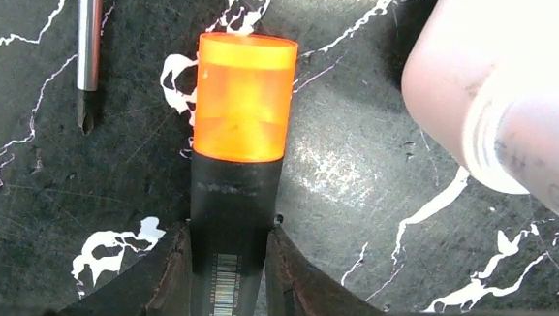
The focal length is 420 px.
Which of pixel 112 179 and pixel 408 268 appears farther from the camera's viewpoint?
pixel 408 268

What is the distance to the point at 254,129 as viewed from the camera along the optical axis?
0.117 metres

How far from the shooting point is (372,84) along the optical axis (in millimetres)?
132

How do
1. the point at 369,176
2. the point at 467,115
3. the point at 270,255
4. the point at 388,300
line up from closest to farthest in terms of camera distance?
the point at 467,115 < the point at 270,255 < the point at 369,176 < the point at 388,300

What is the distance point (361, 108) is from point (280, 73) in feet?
0.111

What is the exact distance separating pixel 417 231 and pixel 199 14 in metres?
0.107

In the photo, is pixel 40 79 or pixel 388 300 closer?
pixel 40 79

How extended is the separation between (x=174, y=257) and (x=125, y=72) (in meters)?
0.057

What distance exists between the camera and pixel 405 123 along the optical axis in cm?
13.9

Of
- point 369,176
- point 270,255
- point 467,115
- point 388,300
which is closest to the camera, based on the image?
point 467,115

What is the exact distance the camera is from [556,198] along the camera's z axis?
75mm

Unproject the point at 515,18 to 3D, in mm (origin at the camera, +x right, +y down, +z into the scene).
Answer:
(50, -29, 96)

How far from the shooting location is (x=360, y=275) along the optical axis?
0.164 m

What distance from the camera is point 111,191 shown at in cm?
13.6

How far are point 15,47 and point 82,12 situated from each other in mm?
25

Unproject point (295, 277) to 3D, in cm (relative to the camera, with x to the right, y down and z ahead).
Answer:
(0.3, 2.7, 9.3)

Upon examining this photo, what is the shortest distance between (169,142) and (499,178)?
0.091 metres

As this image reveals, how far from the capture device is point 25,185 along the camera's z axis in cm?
13.2

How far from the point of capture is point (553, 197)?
0.076m

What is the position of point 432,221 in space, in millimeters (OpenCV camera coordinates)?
(55, 23, 157)

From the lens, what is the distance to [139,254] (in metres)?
0.148
